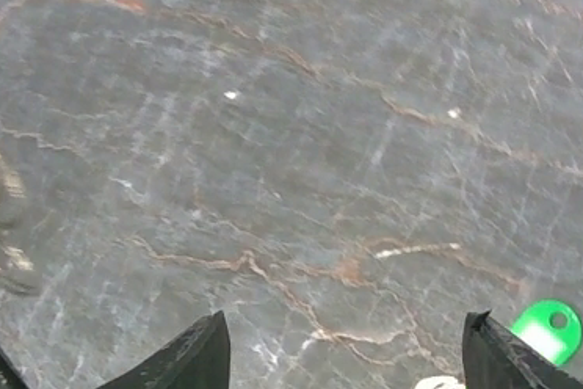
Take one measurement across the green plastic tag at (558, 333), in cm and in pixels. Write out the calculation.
Real size ≈ 2.2 cm
Endpoints: (528, 309), (578, 349)
Size in the image = √((578 − 528)² + (349 − 309)²) = 64 px
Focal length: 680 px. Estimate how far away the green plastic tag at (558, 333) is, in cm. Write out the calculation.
Distance from the camera = focal length × real size / size in the image = 680 × 2.2 / 64 = 23.4 cm
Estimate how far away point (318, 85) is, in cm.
30.0
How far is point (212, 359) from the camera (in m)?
0.129
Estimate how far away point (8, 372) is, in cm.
31.0
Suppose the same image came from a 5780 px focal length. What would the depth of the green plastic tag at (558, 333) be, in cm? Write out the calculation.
Distance from the camera = focal length × real size / size in the image = 5780 × 2.2 / 64 = 198.7 cm
